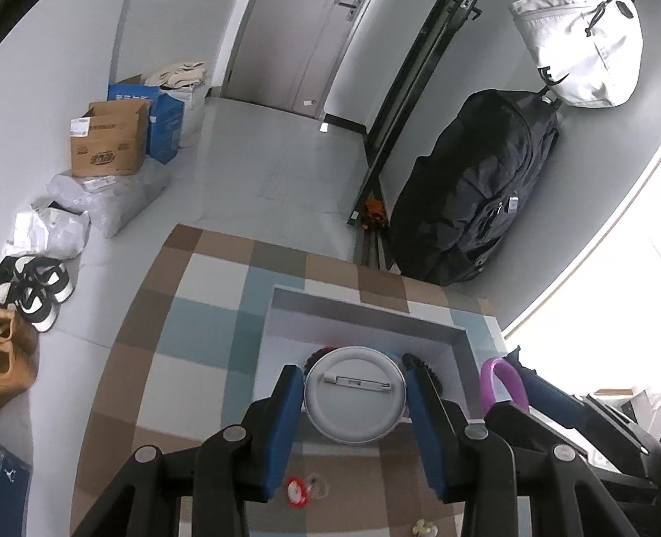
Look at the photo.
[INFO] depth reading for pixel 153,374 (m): 0.198
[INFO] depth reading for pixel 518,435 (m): 0.095
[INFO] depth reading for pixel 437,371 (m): 0.276
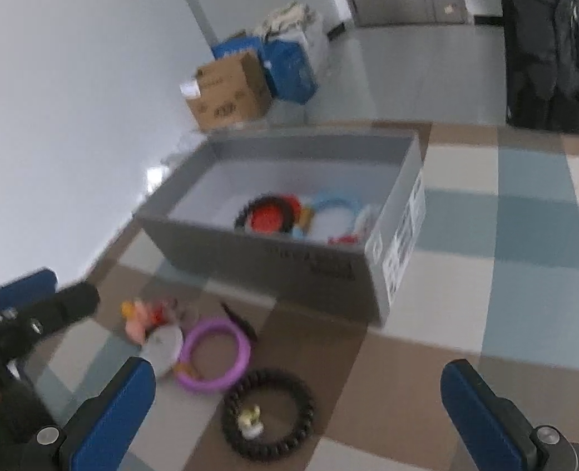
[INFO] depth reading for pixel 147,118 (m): 1.106
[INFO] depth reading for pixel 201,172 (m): 0.285
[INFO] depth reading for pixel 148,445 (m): 0.166
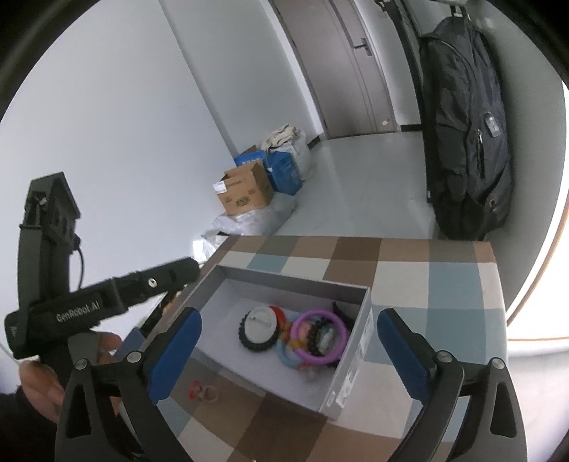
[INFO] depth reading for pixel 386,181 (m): 1.208
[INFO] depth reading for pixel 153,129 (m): 0.835
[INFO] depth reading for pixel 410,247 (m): 0.243
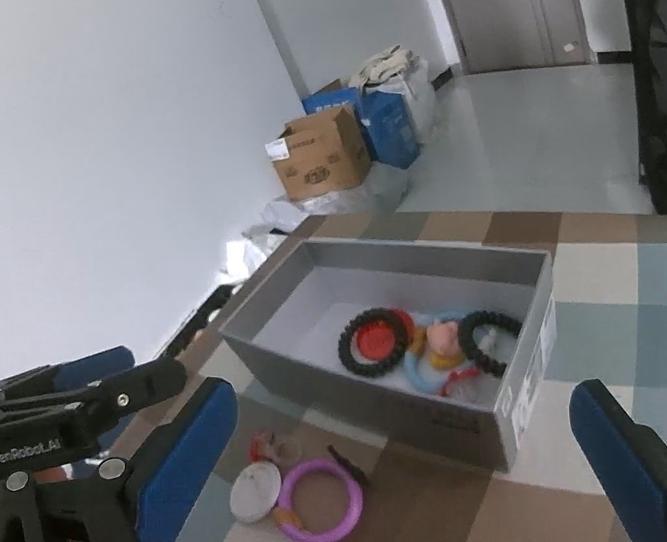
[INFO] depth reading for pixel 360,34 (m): 1.605
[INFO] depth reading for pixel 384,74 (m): 1.351
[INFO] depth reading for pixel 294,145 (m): 1.171
